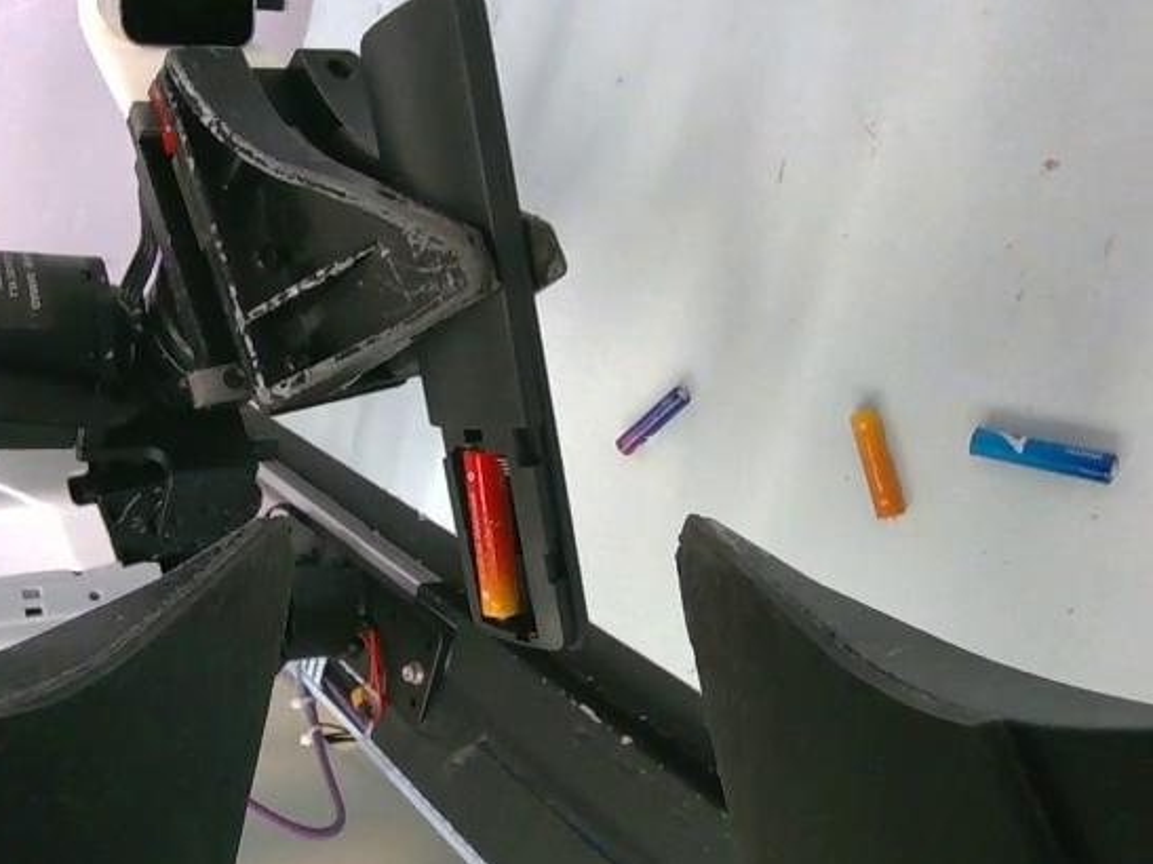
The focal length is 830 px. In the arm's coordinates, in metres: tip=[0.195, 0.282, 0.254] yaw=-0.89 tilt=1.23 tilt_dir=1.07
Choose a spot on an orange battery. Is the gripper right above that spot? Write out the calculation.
Orange battery: at (886, 489)
Spot straight below the gripper: (959, 554)
Gap right in the image ≈ -0.022 m
Gap up in the image ≈ 0.025 m
Image right, in the arm's axes = (cos(yaw), sin(yaw)) = (cos(-0.89), sin(-0.89)) = (0.629, -0.777)
Image up, in the arm's axes = (-sin(yaw), cos(yaw)) = (0.777, 0.629)
Move = gap right × image right + gap up × image up = -0.022 × (0.629, -0.777) + 0.025 × (0.777, 0.629) = (0.006, 0.033) m
Target = tip + move = (0.195, 0.282) + (0.006, 0.033) = (0.201, 0.315) m
Length of the move = √(0.006² + 0.033²) = 0.034 m
Lined up (within 0.02 m)? 0.034 ≥ 0.02, so no
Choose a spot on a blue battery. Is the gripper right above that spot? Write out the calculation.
Blue battery: at (1044, 456)
Spot straight below the gripper: (959, 554)
Gap right in the image ≈ 0.034 m
Gap up in the image ≈ 0.032 m
Image right, in the arm's axes = (cos(yaw), sin(yaw)) = (cos(-0.89), sin(-0.89)) = (0.629, -0.777)
Image up, in the arm's axes = (-sin(yaw), cos(yaw)) = (0.777, 0.629)
Move = gap right × image right + gap up × image up = 0.034 × (0.629, -0.777) + 0.032 × (0.777, 0.629) = (0.046, -0.006) m
Target = tip + move = (0.195, 0.282) + (0.046, -0.006) = (0.241, 0.276) m
Length of the move = √(0.046² + (-0.006)²) = 0.046 m
Lined up (within 0.02 m)? 0.046 ≥ 0.02, so no
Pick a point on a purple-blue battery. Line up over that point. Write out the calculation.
Purple-blue battery: at (679, 395)
Spot straight below the gripper: (959, 554)
Gap right in the image ≈ -0.112 m
Gap up in the image ≈ 0.078 m
Image right, in the arm's axes = (cos(yaw), sin(yaw)) = (cos(-0.89), sin(-0.89)) = (0.629, -0.777)
Image up, in the arm's axes = (-sin(yaw), cos(yaw)) = (0.777, 0.629)
Move = gap right × image right + gap up × image up = -0.112 × (0.629, -0.777) + 0.078 × (0.777, 0.629) = (-0.010, 0.136) m
Target = tip + move = (0.195, 0.282) + (-0.010, 0.136) = (0.185, 0.418) m
Length of the move = √((-0.010)² + 0.136²) = 0.136 m
Already lined up (within 0.02 m)? 0.136 ≥ 0.02, so no
